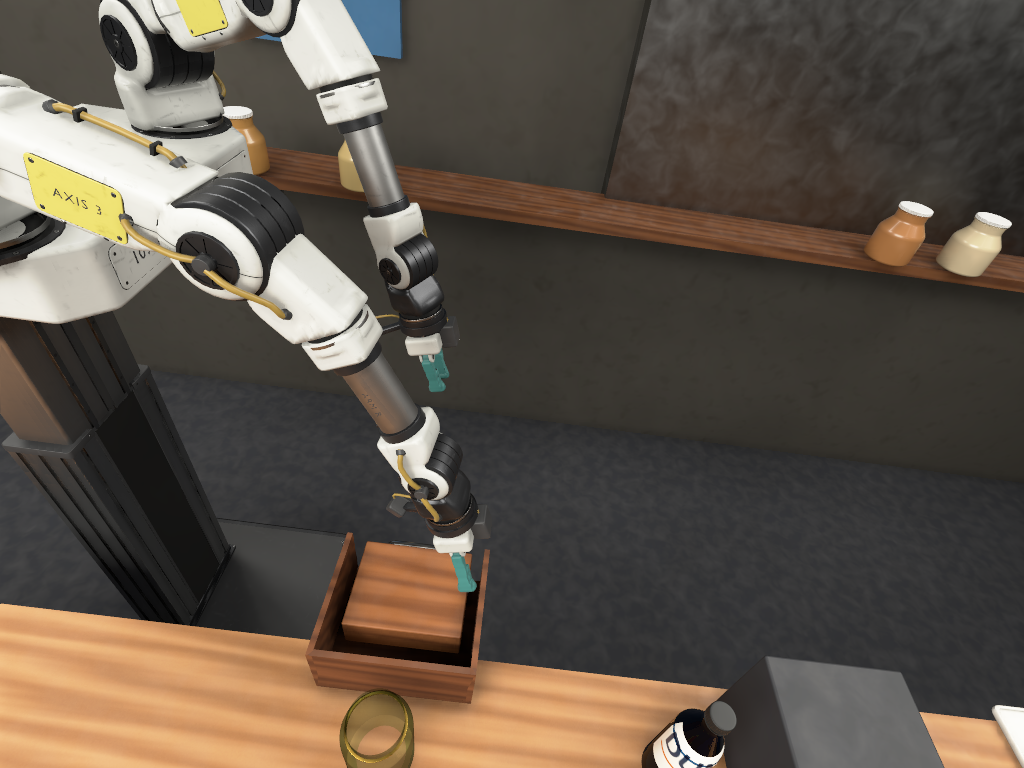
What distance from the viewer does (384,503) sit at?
1.89 m

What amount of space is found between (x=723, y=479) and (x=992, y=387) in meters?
1.05

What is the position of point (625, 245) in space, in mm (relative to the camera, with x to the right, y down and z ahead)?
(372, -454, 1726)

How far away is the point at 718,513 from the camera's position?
2.02 m

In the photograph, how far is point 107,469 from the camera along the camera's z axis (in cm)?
93.0

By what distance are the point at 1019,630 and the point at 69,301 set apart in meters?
2.69

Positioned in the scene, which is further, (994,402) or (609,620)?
(994,402)

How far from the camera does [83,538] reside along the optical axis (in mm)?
1019

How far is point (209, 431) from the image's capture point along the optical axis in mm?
2040

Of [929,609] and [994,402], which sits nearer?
[929,609]

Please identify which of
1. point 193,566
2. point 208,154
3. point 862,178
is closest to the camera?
point 208,154

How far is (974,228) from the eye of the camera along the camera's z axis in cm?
133.6

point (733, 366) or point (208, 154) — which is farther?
point (733, 366)

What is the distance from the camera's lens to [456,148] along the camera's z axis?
1.56 metres

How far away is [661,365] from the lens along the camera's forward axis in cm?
204.4

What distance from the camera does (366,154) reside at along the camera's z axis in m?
0.61

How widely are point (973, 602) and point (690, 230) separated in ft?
5.63

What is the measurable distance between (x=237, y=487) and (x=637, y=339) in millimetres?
1544

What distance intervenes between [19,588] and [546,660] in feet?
5.10

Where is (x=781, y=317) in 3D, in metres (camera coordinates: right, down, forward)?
(0.955, -0.236, 1.866)

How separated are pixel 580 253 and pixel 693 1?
2.407 feet

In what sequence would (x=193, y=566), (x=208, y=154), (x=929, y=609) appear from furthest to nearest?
(x=929, y=609), (x=193, y=566), (x=208, y=154)

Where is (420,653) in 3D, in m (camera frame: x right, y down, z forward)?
(-0.136, 0.401, 0.784)
